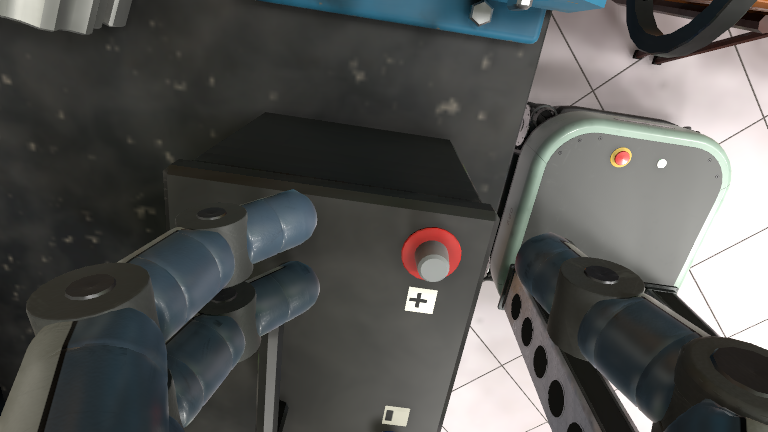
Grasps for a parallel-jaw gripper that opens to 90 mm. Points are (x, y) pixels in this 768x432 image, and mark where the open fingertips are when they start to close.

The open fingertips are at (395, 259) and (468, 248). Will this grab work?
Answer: Yes

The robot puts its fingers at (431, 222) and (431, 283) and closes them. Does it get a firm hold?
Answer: Yes

